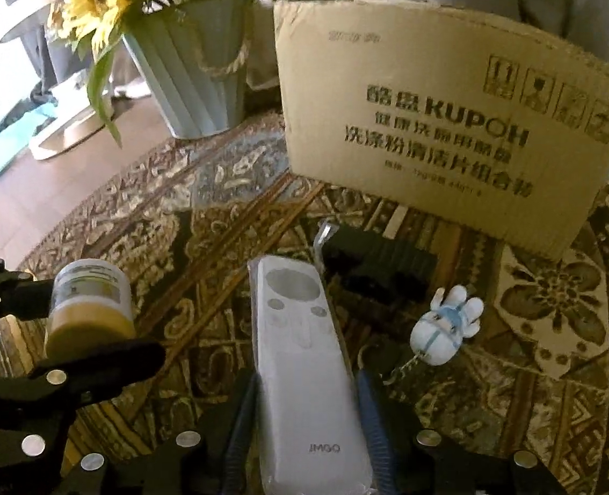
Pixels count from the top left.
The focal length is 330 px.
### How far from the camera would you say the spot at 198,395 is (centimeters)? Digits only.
15.1

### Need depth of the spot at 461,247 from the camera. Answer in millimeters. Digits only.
211

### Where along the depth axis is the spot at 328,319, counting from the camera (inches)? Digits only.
5.7

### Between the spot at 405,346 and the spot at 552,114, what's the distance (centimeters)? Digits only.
15.5

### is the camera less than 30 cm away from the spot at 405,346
yes

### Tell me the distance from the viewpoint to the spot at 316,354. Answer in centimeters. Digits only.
11.7

